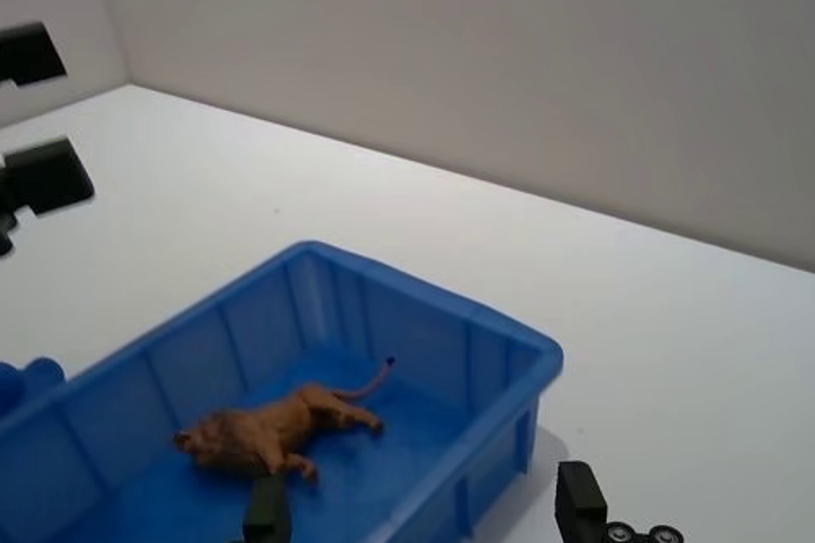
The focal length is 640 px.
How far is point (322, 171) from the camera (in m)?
0.620
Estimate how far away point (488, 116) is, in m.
0.549
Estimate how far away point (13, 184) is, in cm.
18.4
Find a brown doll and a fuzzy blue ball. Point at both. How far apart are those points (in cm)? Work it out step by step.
Brown doll: at (278, 426), depth ≈ 32.5 cm
Fuzzy blue ball: at (8, 384), depth ≈ 35.8 cm
Gap across the image ≈ 16.0 cm
Depth gap = 35.8 − 32.5 = 3.3 cm
Total distance = √(gap across the image² + depth gap²) = √(16.0² + 3.3²) = 16.3 cm
